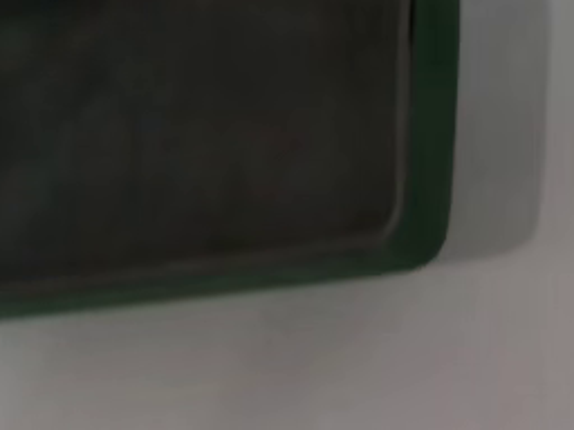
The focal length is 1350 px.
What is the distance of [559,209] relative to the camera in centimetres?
30.0

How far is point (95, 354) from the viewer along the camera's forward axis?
34.8cm

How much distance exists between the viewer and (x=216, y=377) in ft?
1.079

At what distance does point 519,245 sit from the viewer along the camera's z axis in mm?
302

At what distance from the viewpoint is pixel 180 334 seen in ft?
1.110

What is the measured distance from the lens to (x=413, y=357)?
0.999 feet

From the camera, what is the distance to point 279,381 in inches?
12.59

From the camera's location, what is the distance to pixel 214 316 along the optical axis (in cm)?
33.5
